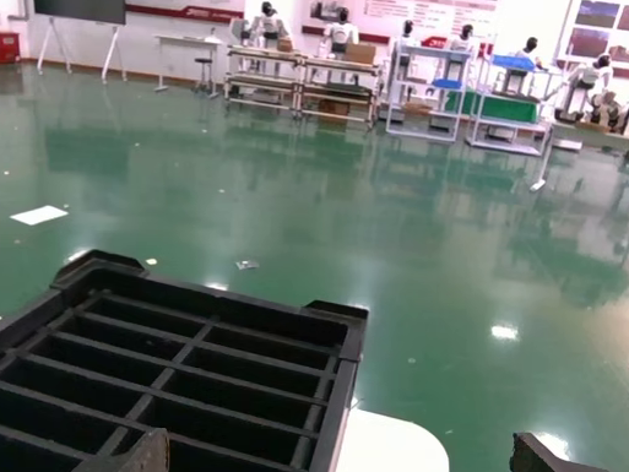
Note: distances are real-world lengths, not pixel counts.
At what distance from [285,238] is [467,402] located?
1.518 m

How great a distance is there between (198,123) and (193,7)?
96.30 inches

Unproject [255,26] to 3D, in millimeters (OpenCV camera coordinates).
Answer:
(-821, -2925, 6678)

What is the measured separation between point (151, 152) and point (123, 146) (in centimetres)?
28.7

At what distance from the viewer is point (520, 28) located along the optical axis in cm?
631.4

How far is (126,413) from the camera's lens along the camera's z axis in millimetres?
414

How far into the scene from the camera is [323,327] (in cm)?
50.8

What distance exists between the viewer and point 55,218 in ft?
9.025

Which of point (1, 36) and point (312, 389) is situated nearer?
point (312, 389)

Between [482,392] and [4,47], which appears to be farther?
[4,47]

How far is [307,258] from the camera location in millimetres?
2693

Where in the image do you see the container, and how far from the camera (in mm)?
[161, 368], 450 mm

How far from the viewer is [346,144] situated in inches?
224.44

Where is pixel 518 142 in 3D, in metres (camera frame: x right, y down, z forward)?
(2.725, -1.249, 6.438)

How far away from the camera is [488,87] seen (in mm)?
6150

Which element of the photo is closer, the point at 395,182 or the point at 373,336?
the point at 373,336

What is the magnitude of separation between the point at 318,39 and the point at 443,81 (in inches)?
76.05

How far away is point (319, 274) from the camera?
2.532 m
